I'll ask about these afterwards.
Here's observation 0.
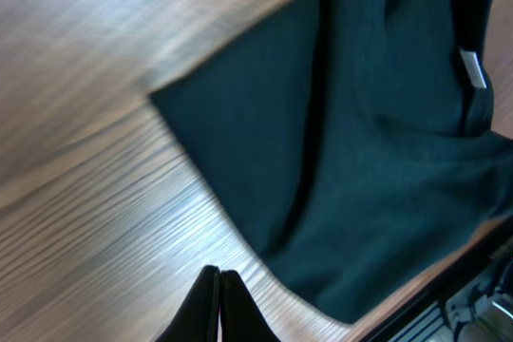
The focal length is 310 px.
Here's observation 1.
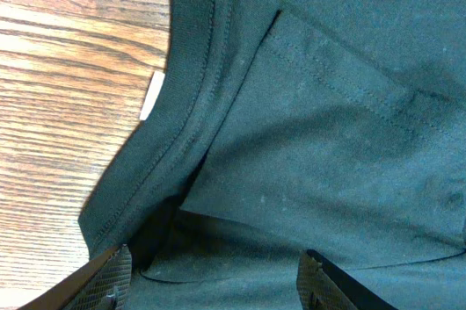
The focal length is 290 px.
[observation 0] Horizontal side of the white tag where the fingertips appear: left
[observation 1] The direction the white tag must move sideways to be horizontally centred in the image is right.
